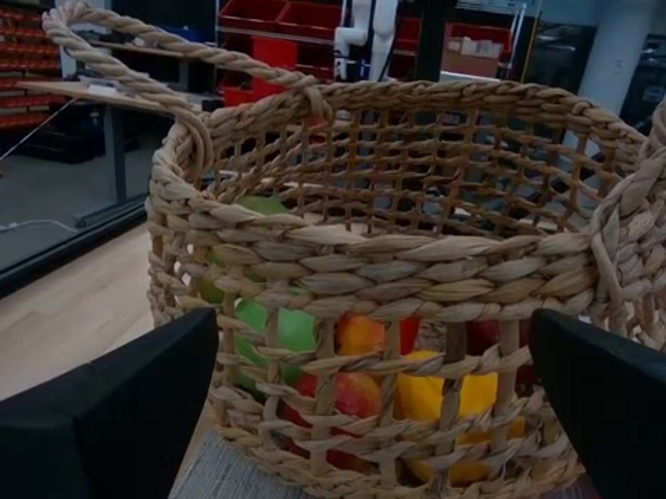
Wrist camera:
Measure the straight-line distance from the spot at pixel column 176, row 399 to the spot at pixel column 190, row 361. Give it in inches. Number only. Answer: 0.3
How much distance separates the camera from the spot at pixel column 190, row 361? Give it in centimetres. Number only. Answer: 9.0
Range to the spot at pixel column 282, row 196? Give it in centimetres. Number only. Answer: 37.0
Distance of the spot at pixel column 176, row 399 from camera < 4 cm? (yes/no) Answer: No
